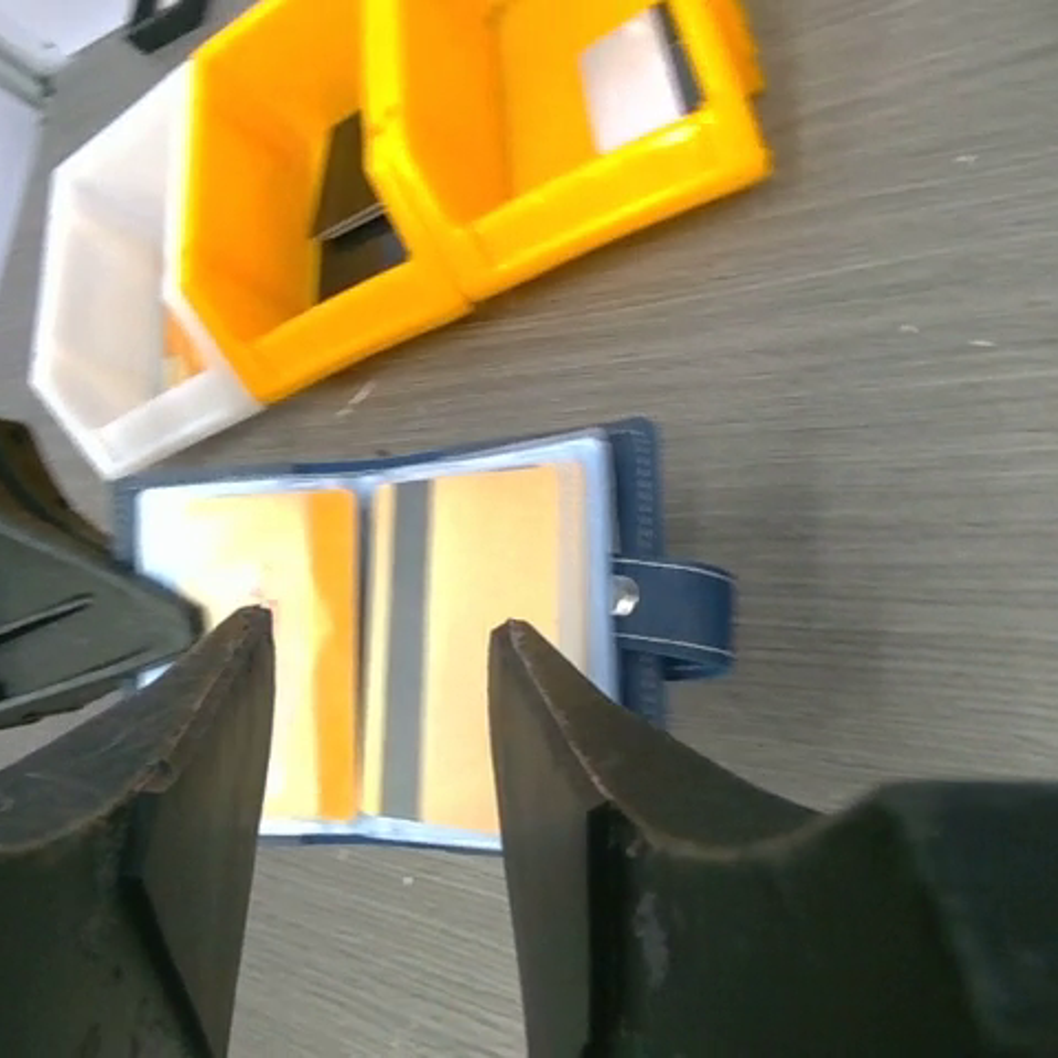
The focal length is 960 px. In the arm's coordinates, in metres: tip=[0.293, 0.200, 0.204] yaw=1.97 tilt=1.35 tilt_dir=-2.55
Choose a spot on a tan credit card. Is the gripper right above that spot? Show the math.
Tan credit card: pixel (252, 549)
Where the gripper would land: (799, 778)
Error right in the image ≈ -0.088 m
Error up in the image ≈ 0.052 m
Image right, in the arm's axes = (cos(yaw), sin(yaw)) = (cos(1.97), sin(1.97)) = (-0.389, 0.921)
Image up, in the arm's axes = (-sin(yaw), cos(yaw)) = (-0.921, -0.389)
Move = error right × image right + error up × image up = -0.088 × (-0.389, 0.921) + 0.052 × (-0.921, -0.389) = (-0.014, -0.101) m
Goal = tip + move = (0.293, 0.200) + (-0.014, -0.101) = (0.279, 0.099) m
Length of the move = √((-0.014)² + (-0.101)²) = 0.102 m
Lined up (within 0.02 m)? 0.102 ≥ 0.02, so no
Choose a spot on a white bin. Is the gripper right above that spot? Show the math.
White bin: pixel (98, 358)
Where the gripper would land: (799, 778)
Error right in the image ≈ -0.317 m
Error up in the image ≈ 0.245 m
Image right, in the arm's axes = (cos(yaw), sin(yaw)) = (cos(1.97), sin(1.97)) = (-0.389, 0.921)
Image up, in the arm's axes = (-sin(yaw), cos(yaw)) = (-0.921, -0.389)
Move = error right × image right + error up × image up = -0.317 × (-0.389, 0.921) + 0.245 × (-0.921, -0.389) = (-0.102, -0.387) m
Goal = tip + move = (0.293, 0.200) + (-0.102, -0.387) = (0.191, -0.187) m
Length of the move = √((-0.102)² + (-0.387)²) = 0.400 m
Lined up (within 0.02 m)? 0.400 ≥ 0.02, so no
